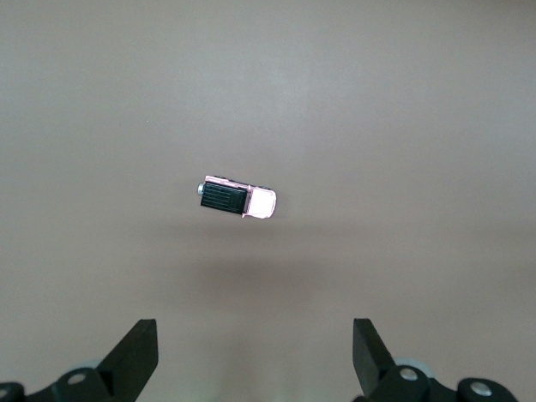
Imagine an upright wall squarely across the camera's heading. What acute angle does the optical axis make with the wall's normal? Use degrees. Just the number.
80
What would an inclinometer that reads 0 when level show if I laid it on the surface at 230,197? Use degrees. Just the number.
2
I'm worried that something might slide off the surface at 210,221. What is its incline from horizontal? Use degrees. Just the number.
0
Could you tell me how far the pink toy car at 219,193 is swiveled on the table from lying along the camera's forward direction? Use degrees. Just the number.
74
